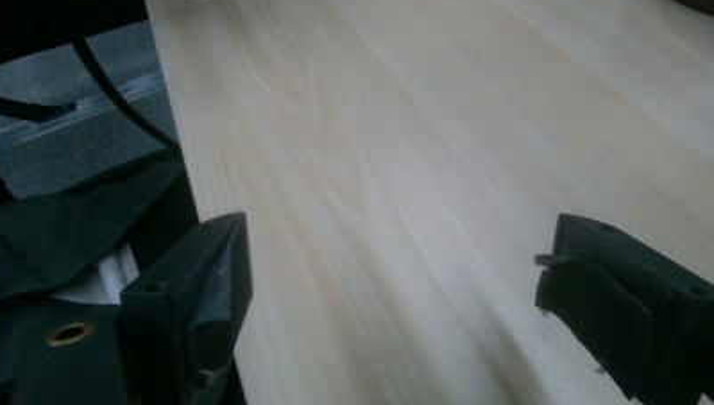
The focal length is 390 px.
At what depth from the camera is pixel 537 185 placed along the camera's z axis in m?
0.152

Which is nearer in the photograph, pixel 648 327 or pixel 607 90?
pixel 648 327

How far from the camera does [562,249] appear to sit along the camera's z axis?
3.48 inches

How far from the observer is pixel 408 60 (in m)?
0.205

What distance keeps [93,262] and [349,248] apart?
0.212m

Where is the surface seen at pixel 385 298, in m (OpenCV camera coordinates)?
(0.010, 0.033, 0.135)

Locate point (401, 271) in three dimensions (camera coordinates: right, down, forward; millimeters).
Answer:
(16, 25, 139)

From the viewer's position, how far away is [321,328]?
131mm

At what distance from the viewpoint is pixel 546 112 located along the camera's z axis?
17.3 centimetres

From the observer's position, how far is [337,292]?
0.453 feet

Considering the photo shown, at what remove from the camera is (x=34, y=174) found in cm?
106.0

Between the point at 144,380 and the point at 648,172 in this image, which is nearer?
the point at 144,380

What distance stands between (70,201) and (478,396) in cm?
33.5

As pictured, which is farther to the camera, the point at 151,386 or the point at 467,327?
the point at 467,327

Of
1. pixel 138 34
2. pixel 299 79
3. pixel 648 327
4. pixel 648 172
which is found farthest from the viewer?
pixel 138 34

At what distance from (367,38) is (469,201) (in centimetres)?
12.1

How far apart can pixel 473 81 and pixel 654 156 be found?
0.083 metres

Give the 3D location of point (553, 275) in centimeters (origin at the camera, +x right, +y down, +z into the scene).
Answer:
(4.6, 1.7, 9.0)

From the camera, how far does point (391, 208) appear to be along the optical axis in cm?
15.5

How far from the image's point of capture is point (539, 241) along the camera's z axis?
139 mm

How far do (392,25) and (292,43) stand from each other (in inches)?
2.31

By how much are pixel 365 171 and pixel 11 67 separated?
5.729 feet

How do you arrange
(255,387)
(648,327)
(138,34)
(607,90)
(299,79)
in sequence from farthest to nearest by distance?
(138,34) → (299,79) → (607,90) → (255,387) → (648,327)
